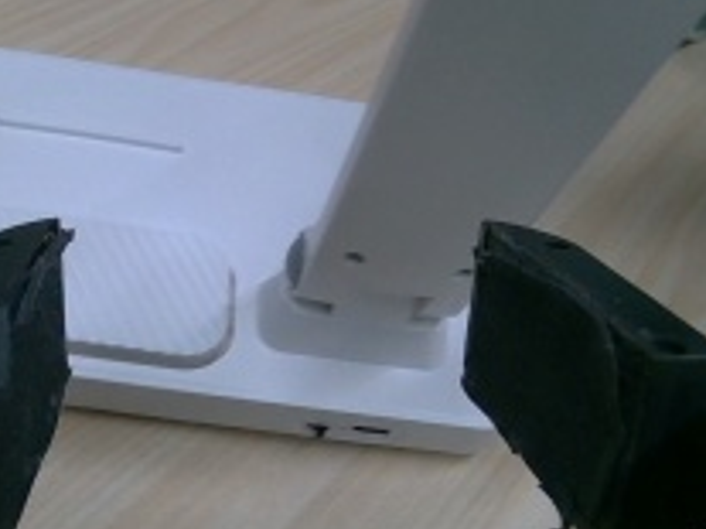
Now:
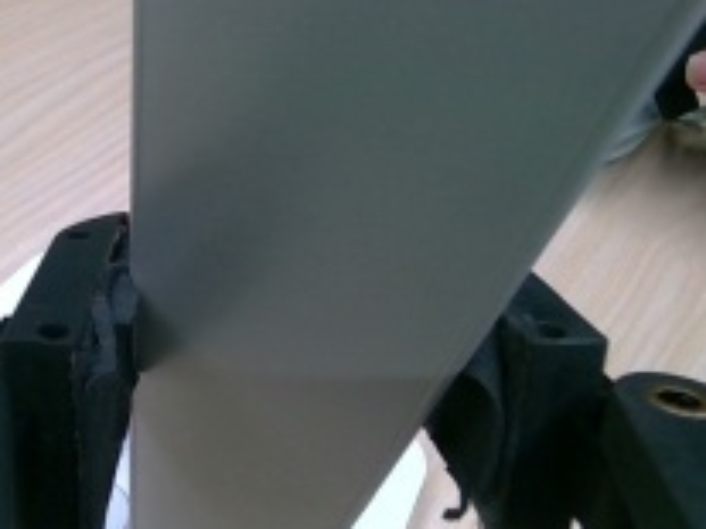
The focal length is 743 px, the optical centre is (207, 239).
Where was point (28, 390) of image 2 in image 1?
on the gripper
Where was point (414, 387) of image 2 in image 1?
on the gripper
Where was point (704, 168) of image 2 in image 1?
out of view
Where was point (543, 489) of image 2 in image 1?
on the gripper
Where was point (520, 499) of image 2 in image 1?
on the gripper
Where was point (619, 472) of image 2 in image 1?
on the gripper
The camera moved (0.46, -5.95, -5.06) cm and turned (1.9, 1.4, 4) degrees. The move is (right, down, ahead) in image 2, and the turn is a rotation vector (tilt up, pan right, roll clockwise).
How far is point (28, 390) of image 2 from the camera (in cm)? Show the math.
Same point in image 1: it moves with the camera, so can't triangulate
Estimated depth ≈ 7.5 cm
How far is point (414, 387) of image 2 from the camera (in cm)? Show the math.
Same point in image 1: it moves with the camera, so can't triangulate
Estimated depth ≈ 8.2 cm
